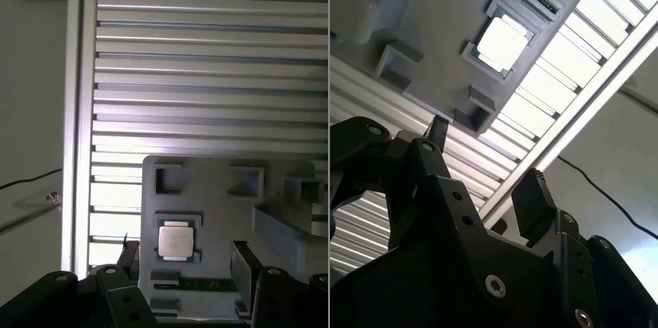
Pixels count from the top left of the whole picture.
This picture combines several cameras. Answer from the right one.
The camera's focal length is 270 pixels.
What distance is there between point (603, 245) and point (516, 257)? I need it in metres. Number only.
0.049

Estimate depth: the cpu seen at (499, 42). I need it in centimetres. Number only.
27.7

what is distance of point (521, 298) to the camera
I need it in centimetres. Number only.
7.0

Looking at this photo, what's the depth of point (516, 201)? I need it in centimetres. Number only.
15.1

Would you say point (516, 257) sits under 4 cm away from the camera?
No.

